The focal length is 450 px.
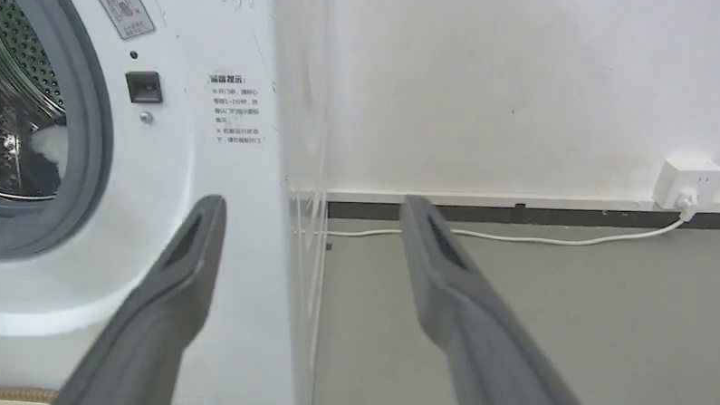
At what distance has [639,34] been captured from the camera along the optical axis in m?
0.784

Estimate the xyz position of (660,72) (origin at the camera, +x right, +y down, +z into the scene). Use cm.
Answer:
(52.2, -22.7, 81.9)

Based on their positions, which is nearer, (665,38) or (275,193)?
(275,193)

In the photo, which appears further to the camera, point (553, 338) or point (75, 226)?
point (553, 338)

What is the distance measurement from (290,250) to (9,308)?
0.317m

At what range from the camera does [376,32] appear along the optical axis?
77.4cm

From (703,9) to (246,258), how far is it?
2.804ft

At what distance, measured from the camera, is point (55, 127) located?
1.733ft

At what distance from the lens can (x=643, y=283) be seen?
0.852 metres

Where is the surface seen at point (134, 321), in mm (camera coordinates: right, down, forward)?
(-39, 20, 72)

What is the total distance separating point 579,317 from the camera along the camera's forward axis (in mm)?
782

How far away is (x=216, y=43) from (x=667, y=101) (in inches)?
34.46

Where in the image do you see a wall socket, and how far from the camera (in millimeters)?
[686,182], 900 millimeters

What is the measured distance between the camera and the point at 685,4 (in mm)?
758

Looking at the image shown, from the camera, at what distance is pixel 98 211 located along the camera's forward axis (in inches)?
13.59

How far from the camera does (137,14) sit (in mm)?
260

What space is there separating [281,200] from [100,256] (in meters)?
0.190

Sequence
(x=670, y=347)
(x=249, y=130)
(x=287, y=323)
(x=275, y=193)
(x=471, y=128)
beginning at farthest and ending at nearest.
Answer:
1. (x=471, y=128)
2. (x=670, y=347)
3. (x=287, y=323)
4. (x=275, y=193)
5. (x=249, y=130)
